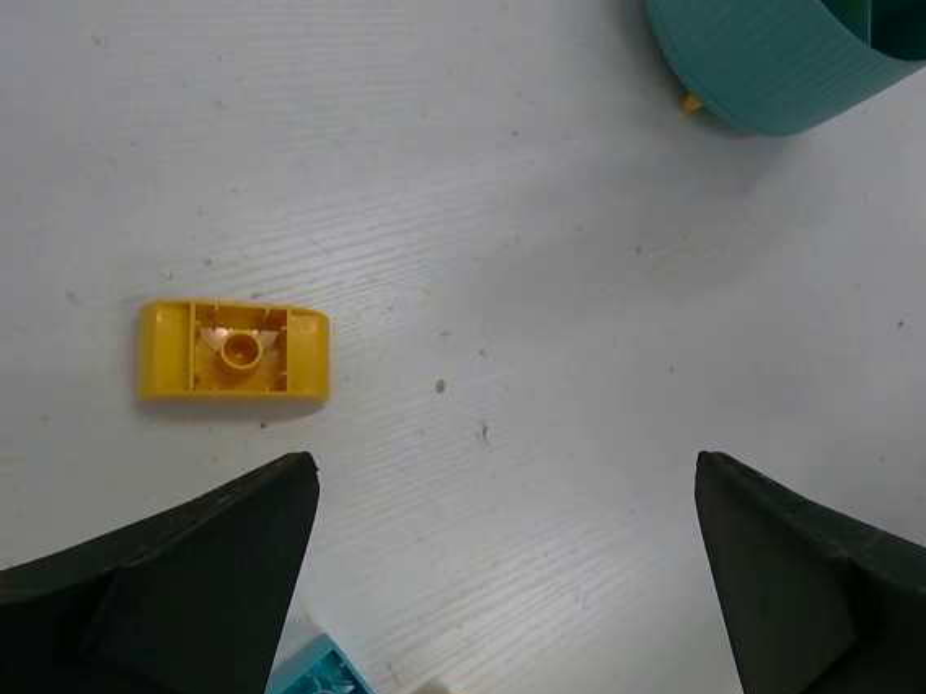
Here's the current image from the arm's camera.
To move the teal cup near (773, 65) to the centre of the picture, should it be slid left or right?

left

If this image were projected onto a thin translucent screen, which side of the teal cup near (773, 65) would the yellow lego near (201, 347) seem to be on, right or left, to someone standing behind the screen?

right

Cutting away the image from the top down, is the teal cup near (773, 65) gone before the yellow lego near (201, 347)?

yes

